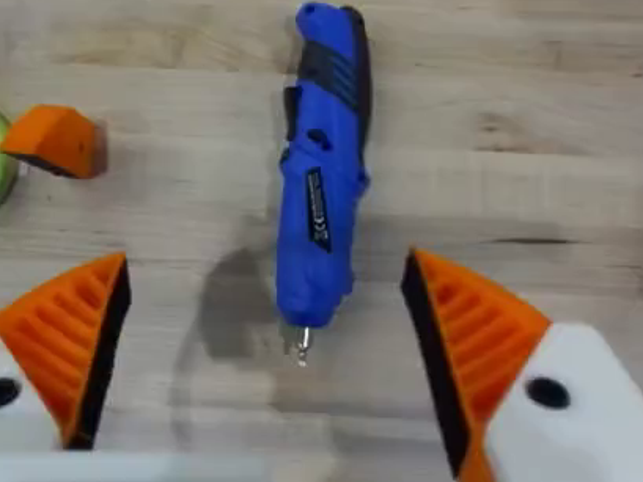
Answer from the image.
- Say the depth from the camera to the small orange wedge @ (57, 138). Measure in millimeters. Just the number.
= 318
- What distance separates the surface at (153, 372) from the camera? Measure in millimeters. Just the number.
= 376
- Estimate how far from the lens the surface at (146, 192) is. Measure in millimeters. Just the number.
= 381
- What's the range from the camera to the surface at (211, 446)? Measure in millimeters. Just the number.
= 377
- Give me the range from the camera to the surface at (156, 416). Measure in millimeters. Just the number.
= 375
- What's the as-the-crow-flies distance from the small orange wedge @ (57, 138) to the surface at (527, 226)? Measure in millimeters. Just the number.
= 303
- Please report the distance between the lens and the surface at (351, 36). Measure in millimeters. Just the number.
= 363
